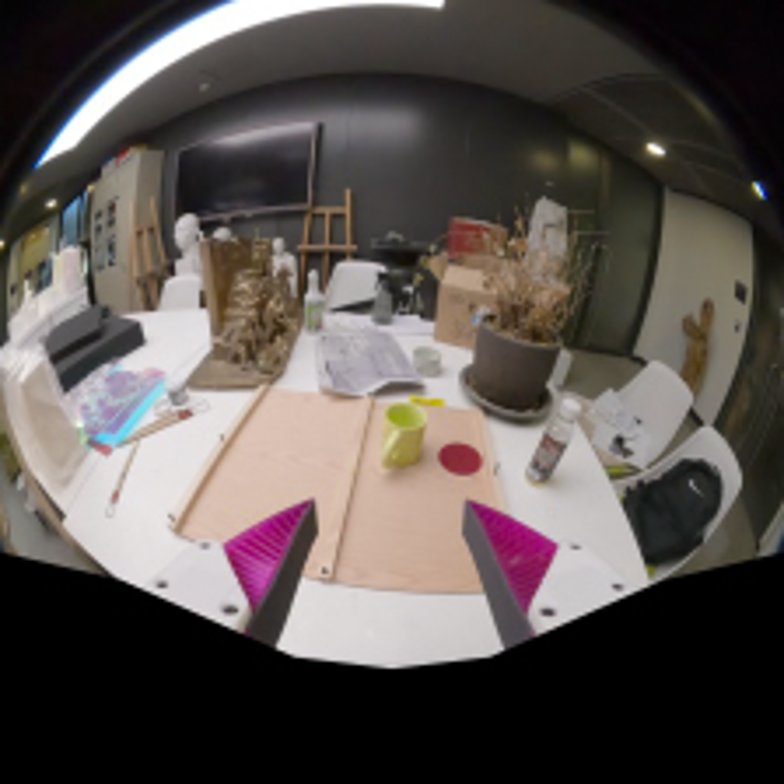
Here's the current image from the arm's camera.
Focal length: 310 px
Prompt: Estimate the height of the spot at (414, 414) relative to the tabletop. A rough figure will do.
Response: 8 centimetres

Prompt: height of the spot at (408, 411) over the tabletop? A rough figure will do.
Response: 8 centimetres

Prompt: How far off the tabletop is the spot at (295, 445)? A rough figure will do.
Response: 0 centimetres

